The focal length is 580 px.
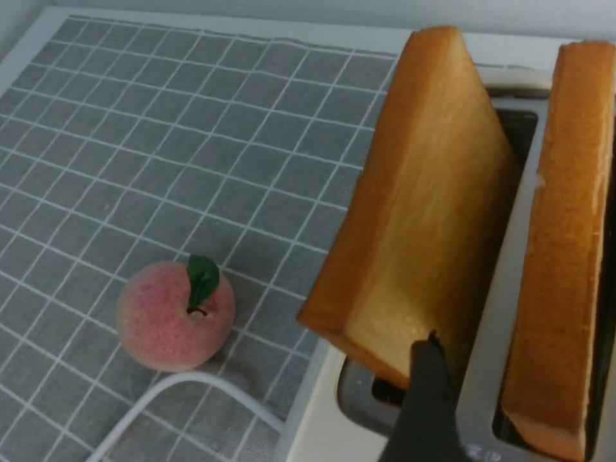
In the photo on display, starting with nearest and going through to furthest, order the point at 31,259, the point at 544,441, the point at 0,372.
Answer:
the point at 544,441 < the point at 0,372 < the point at 31,259

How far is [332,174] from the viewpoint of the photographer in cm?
47.9

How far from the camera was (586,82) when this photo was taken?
7.00 inches

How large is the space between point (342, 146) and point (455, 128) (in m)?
0.295

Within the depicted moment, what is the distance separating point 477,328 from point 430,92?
8.9 centimetres

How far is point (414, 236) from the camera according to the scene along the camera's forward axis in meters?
0.185

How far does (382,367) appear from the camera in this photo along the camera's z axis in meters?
0.183

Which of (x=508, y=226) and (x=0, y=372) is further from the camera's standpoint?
(x=0, y=372)

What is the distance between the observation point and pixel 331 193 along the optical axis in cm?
46.9

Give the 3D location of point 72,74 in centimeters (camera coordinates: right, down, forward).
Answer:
(-28.1, -18.7, 72.1)

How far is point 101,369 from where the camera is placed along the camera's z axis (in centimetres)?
46.6

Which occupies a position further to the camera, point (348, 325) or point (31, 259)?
point (31, 259)

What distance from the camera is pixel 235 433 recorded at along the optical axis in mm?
389

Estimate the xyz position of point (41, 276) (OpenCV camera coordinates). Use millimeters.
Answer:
(-243, 42, 550)

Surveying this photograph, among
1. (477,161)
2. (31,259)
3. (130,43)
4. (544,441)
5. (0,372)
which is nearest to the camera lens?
(544,441)

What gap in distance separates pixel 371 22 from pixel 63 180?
1.144 ft

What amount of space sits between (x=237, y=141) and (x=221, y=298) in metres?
0.189

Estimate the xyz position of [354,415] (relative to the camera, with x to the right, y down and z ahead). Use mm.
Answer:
(16, 63, 198)

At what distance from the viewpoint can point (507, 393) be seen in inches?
5.61

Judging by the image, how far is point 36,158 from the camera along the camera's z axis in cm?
65.6

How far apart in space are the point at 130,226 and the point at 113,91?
20.6 cm

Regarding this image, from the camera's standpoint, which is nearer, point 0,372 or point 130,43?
point 0,372

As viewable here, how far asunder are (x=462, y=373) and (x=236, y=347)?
0.248 meters
